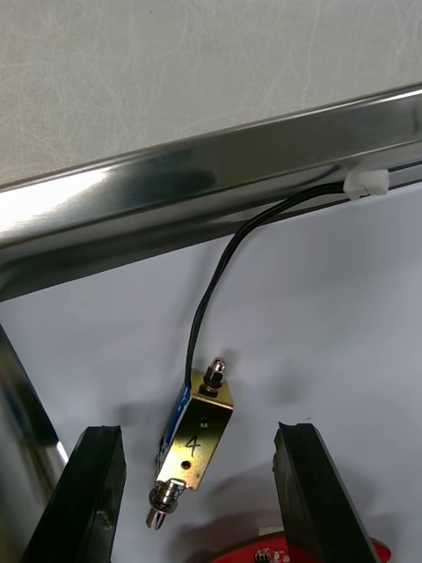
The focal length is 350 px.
Which is nearest the camera out of the spot at pixel x=297, y=331 and the spot at pixel x=32, y=200? Reply in plain English.
The closer one is the spot at pixel x=32, y=200.
How far does the camera sit from the spot at pixel x=404, y=113? Reply in plain English.
Roughly 2.9 in.
Which is farther out, the spot at pixel x=332, y=172 or the spot at pixel x=274, y=420? Reply in plain English.
The spot at pixel x=274, y=420 is further.
